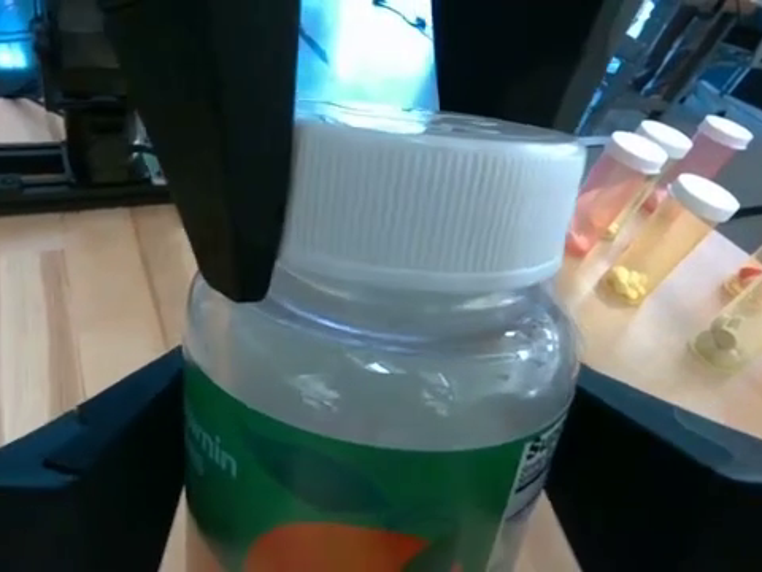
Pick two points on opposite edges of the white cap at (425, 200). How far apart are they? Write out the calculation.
Real size: about 3.6 cm
Edge pixels: (291, 184), (569, 218)
Apparent size = sqrt((569 - 291)^2 + (218 - 184)^2) = 280 px
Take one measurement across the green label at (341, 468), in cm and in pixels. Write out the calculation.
Real size: about 5.3 cm
Edge pixels: (188, 468), (546, 468)
Apparent size = 546 - 188 = 358 px
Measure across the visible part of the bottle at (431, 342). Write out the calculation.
Real size: about 5.7 cm
Edge pixels: (186, 335), (575, 347)
Apparent size = sqrt((575 - 186)^2 + (347 - 335)^2) = 389 px
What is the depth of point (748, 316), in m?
0.217
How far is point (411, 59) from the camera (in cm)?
315.1
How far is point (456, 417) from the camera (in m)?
0.063
